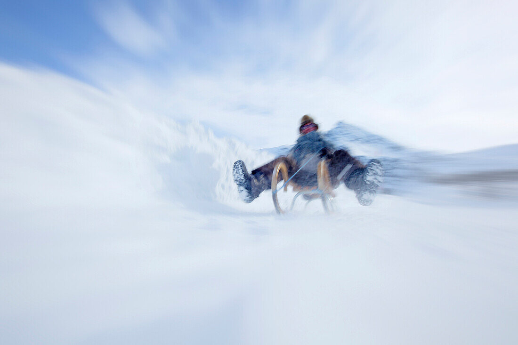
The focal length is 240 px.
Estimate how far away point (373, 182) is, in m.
1.472
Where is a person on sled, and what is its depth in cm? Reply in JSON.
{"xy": [309, 168], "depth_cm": 168.0}
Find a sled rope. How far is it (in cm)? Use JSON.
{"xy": [296, 172], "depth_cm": 167.0}
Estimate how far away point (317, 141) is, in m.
1.666
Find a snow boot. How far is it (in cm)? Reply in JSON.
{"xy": [369, 182], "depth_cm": 147.3}
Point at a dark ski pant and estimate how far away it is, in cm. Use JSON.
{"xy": [335, 165], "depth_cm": 161.7}
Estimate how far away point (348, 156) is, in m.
1.591
